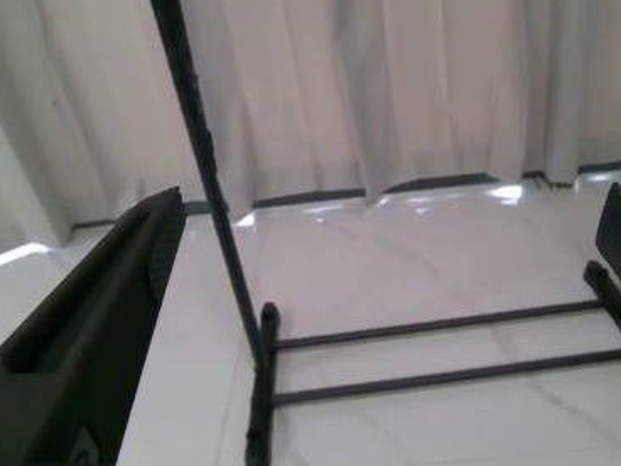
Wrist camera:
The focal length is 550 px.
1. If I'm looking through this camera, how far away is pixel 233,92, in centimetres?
around 152 cm
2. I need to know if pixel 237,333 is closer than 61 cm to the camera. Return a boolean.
false
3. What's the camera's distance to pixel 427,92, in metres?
around 1.51 m
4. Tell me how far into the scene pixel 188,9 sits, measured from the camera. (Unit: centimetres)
around 139 cm
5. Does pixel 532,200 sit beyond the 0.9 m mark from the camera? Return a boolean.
true
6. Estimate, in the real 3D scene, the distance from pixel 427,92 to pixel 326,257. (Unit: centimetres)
around 55 cm
